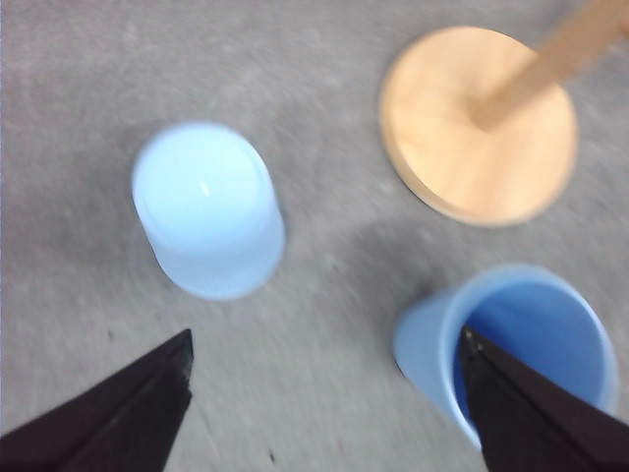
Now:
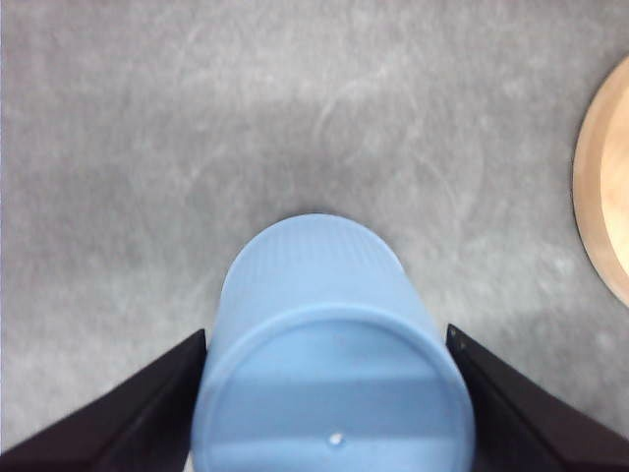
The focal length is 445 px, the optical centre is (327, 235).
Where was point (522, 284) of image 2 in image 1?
[360, 202]
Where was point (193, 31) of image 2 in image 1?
[120, 67]
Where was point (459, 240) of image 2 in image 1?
[313, 177]
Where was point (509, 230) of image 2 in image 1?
[345, 168]
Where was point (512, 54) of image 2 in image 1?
[328, 62]
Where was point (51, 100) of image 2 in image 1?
[31, 116]
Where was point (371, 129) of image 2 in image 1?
[243, 114]
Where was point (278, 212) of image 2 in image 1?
hidden
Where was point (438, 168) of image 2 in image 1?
[291, 134]
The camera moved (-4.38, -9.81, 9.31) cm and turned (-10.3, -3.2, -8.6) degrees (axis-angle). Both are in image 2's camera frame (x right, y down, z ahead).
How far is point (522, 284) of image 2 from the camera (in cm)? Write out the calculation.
Same point in image 1: (360, 202)
Lens distortion: small
Corrected for the turn = (360, 202) rotated by (10.3, 3.2, 8.6) degrees = (397, 127)
Disparity in y = 127 − 284 = -157 px
Pixels from centre = 127 − 235 = -108 px
Depth = (focal length × move down − pixels from centre × move ahead) / disparity = (445 × (-9.81) − (-108) × 9.31) / (-157) = (-4365.45 − (-1005.48)) / (-157) = -3359.97 / (-157) = 21.4 cm
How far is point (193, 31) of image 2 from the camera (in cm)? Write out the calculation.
Same point in image 1: (120, 67)
Lens distortion: small
Corrected for the turn = (120, 67) rotated by (10.3, 3.2, 8.6) degrees = (167, -57)
Disparity in y = -57 − 31 = -88 px
Pixels from centre = -57 − 235 = -292 px
Depth = (focal length × move down − pixels from centre × move ahead) / disparity = (445 × (-9.81) − (-292) × 9.31) / (-88) = (-4365.45 − (-2718.52)) / (-88) = -1646.93 / (-88) = 18.7 cm
